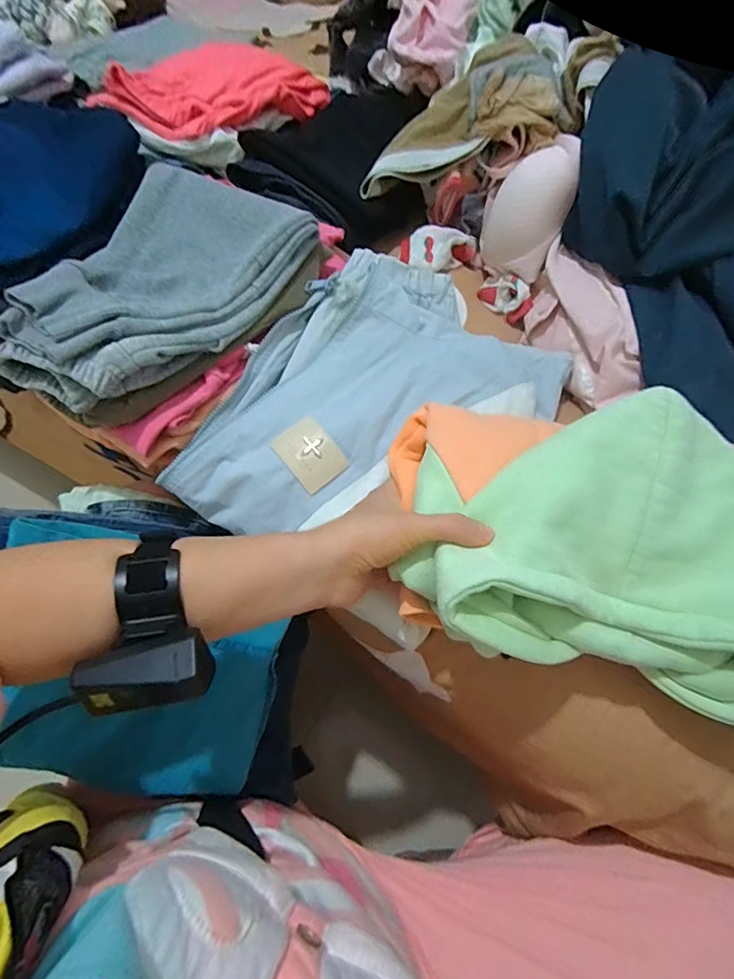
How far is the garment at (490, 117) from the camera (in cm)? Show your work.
Edge pixels: (360, 194), (619, 41)
Real size ≈ 34.4 cm
Size in pixels = √((619 − 360)² + (194 − 41)²) = 301 px
Focal length ≈ 480 px
Depth = focal length × real size / size in pixels = 480 × 34.4 / 301 = 54.9 cm
